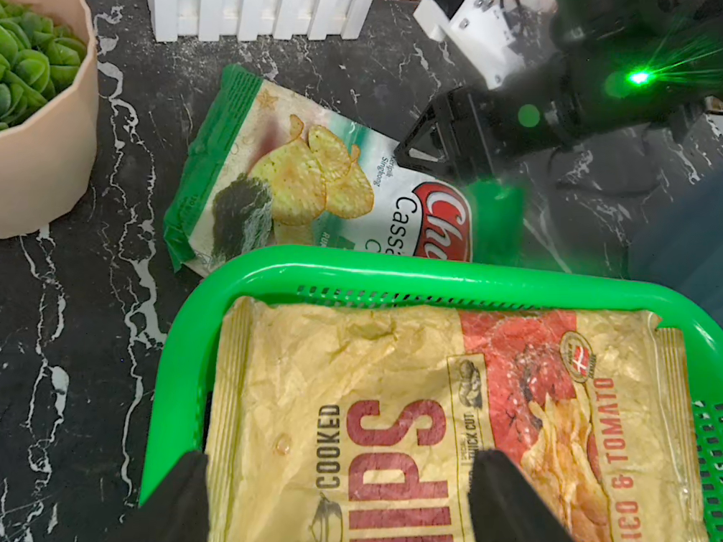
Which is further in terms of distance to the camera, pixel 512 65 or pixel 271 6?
pixel 271 6

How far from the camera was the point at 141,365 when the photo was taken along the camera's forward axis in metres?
0.32

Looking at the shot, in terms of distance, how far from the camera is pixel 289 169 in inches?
14.25

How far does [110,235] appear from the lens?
1.100 ft

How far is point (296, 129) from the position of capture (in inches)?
14.62

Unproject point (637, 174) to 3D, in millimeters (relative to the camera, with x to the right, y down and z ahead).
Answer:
(309, -104, 539)

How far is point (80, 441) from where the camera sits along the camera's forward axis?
0.29 metres

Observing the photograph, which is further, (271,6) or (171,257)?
(271,6)

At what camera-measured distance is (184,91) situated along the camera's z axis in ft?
1.29

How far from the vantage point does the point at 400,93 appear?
46.9cm

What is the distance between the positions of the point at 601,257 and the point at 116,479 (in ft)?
1.42

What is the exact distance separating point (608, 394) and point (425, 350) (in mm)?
123

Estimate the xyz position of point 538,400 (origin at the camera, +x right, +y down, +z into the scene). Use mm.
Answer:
(101, 68, 292)

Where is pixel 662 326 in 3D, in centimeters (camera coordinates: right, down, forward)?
(20.7, 3.4, 34.7)

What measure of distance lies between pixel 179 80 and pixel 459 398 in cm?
32.6

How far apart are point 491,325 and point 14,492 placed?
10.96 inches

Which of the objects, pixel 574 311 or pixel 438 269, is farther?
pixel 574 311

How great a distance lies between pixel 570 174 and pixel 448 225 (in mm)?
188

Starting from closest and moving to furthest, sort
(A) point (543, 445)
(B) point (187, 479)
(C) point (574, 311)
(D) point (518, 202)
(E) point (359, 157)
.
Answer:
(B) point (187, 479)
(A) point (543, 445)
(C) point (574, 311)
(E) point (359, 157)
(D) point (518, 202)

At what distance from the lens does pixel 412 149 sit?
393 millimetres

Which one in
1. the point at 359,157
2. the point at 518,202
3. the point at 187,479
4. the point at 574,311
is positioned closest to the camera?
the point at 187,479

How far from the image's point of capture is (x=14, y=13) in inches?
9.62

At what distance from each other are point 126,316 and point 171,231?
0.194 feet
